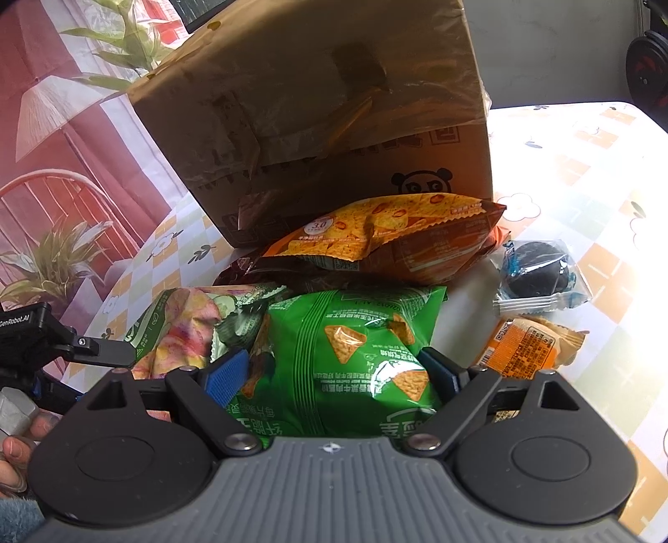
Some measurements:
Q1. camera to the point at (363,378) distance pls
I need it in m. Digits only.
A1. 0.102

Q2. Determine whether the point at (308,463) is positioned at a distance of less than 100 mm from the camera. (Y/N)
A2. Y

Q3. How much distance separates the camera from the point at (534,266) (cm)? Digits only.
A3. 16.4

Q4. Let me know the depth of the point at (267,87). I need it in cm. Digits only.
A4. 19.0

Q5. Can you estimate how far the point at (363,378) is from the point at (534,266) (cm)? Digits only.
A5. 13.7

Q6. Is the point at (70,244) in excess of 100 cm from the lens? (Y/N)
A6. N

